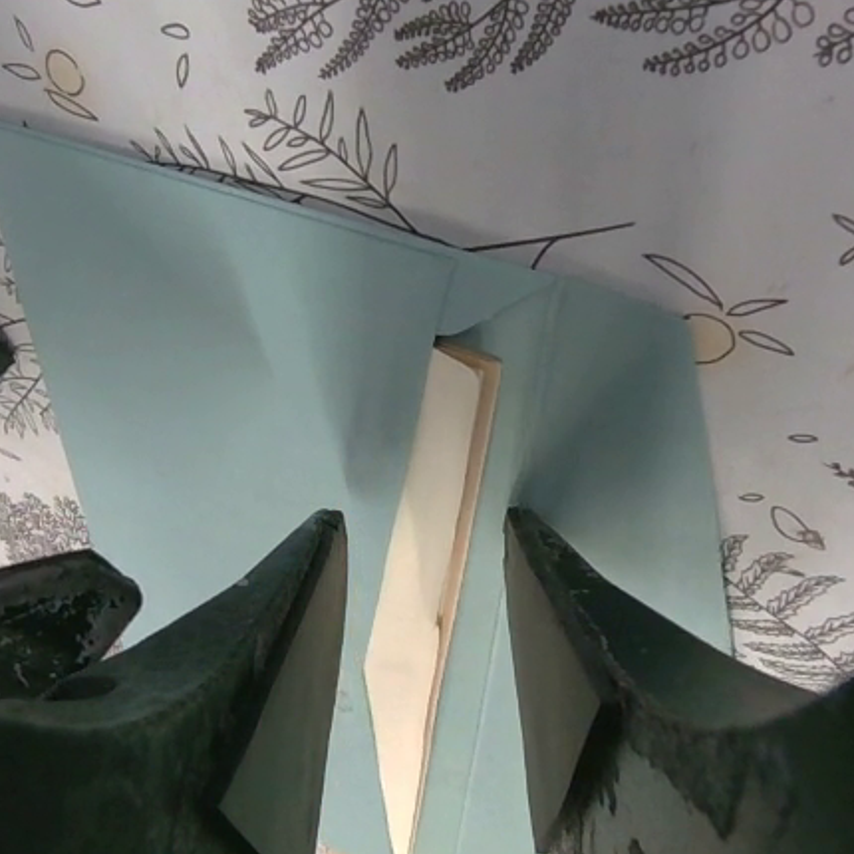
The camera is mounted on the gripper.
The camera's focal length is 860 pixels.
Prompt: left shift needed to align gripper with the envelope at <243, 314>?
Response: Yep.

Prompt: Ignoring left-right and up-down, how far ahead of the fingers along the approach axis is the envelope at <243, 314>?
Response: About 3.0 cm.

